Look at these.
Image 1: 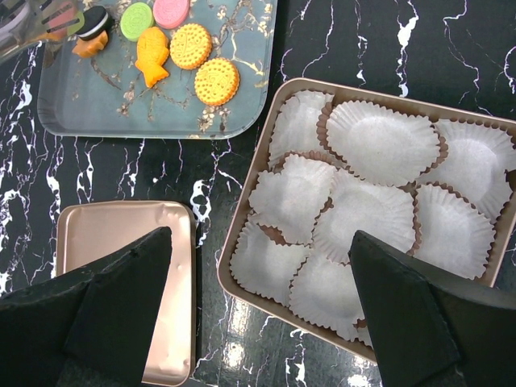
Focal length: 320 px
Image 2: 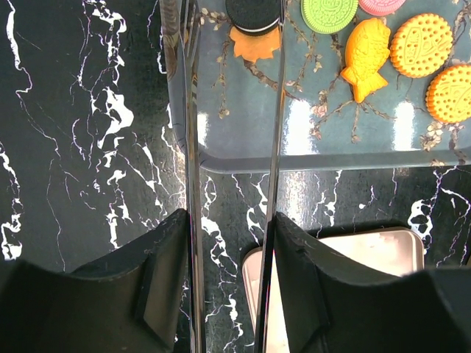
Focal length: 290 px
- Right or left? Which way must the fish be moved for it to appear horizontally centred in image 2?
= left
